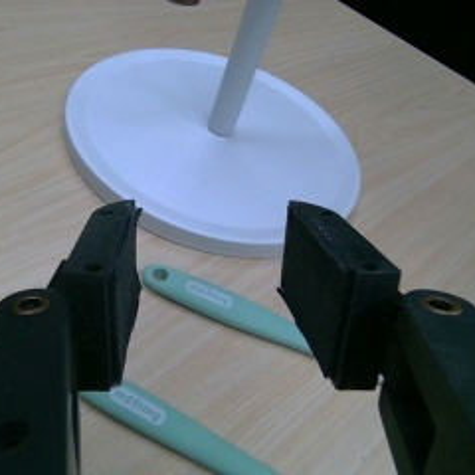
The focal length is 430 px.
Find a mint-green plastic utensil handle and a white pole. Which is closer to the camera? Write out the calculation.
Mint-green plastic utensil handle: at (127, 402), depth: about 17.1 cm
White pole: at (226, 117), depth: about 28.8 cm
Compare the depths: 17.1 < 28.8
Closer to the camera: mint-green plastic utensil handle
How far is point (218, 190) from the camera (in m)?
0.260
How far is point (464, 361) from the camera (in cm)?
6.0
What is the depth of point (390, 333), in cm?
7.8
